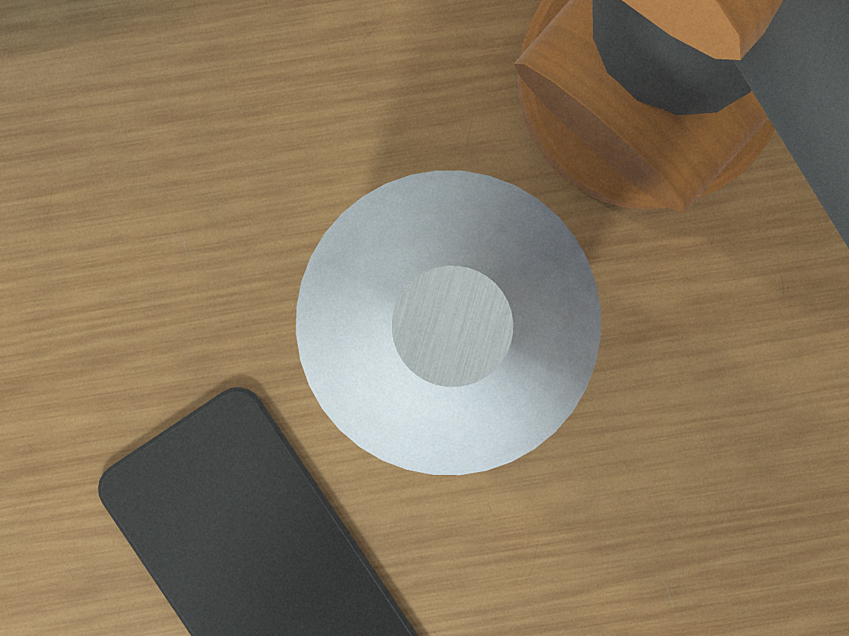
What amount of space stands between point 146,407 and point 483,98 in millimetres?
187

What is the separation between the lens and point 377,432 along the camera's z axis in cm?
53.4

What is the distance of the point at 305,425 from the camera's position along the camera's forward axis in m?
0.781

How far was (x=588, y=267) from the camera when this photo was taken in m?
0.547

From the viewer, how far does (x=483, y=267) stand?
497 mm

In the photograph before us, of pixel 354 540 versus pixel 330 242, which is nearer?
pixel 330 242

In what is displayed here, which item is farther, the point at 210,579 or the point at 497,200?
the point at 210,579

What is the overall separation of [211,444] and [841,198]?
1.291ft

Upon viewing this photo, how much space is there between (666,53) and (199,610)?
1.110 feet

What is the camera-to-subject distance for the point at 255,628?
773 millimetres

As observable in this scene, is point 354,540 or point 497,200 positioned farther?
point 354,540

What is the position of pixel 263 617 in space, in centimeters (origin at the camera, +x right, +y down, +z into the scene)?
(-6.5, 12.2, 77.3)

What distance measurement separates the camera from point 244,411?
772 mm

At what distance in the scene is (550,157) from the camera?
75.2cm

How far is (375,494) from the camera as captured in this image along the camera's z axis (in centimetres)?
78.1

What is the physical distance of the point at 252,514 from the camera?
773mm

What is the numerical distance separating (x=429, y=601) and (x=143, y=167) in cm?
21.3

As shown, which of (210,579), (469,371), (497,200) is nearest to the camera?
(469,371)

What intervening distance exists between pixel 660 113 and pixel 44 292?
282mm

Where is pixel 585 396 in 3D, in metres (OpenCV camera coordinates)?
(0.066, 0.032, 0.780)

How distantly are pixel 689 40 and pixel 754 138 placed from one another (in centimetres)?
32.0

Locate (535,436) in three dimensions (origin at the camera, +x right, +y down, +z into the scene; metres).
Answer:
(0.032, 0.034, 0.542)

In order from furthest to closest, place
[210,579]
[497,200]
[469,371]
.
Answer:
1. [210,579]
2. [497,200]
3. [469,371]
